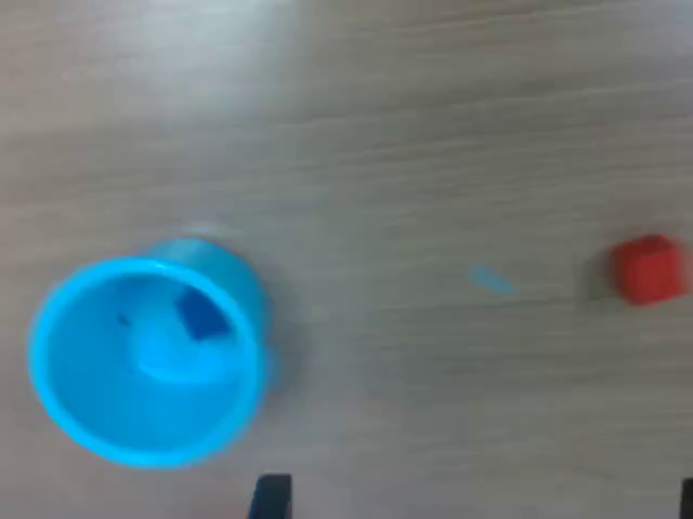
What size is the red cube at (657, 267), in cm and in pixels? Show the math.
True size: about 3.5 cm
Edges: (614, 277), (685, 261)
Apparent size = sqrt((685 - 614)^2 + (277 - 261)^2) = 73 px
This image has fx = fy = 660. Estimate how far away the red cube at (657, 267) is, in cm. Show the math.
Distance = focal length * true size / apparent size = 660 * 3.5 / 73 = 31.6 cm
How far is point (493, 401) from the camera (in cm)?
36.7
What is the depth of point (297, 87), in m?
0.32
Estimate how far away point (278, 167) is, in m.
0.33
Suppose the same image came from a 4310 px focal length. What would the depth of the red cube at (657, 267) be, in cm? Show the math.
Distance = focal length * true size / apparent size = 4310 * 3.5 / 73 = 206.6 cm
